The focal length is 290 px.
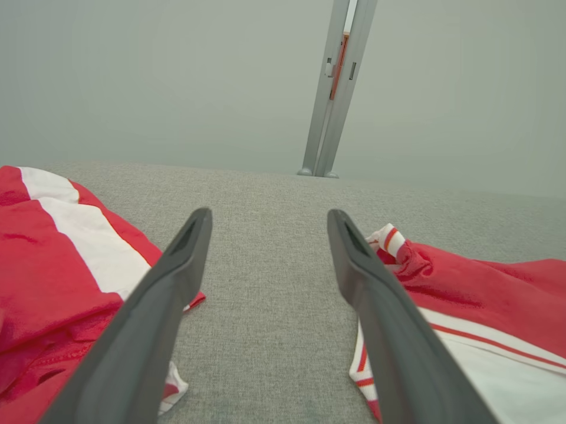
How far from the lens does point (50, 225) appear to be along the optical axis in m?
0.224

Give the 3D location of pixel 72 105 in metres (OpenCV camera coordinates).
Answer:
(-0.478, -0.244, 0.605)

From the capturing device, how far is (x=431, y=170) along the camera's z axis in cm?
80.0

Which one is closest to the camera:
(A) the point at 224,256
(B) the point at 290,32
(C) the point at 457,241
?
(A) the point at 224,256

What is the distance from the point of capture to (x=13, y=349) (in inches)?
5.70

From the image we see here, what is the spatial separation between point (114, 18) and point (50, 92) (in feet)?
0.745

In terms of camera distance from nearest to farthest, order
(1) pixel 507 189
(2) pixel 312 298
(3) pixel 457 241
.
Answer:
(2) pixel 312 298 → (3) pixel 457 241 → (1) pixel 507 189

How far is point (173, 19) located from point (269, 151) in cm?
34.6

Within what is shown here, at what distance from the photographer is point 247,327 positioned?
207mm

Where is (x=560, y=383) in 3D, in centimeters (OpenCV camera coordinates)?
(17.9, 11.1, 19.1)

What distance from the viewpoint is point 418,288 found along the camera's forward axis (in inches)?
9.28

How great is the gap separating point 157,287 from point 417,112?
30.23 inches

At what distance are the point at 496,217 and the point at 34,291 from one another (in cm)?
50.7

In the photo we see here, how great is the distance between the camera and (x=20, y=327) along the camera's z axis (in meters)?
0.149

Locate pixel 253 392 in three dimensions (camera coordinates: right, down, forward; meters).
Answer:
(-0.018, 0.109, 0.175)

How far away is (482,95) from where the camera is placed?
69.5cm

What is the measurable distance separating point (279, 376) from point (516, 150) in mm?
911

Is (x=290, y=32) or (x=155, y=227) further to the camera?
(x=290, y=32)

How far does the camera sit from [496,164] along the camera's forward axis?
0.812m

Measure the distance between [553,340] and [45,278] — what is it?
1.178ft

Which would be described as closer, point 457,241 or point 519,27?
point 457,241

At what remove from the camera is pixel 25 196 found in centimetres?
23.7

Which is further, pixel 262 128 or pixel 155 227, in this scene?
pixel 262 128
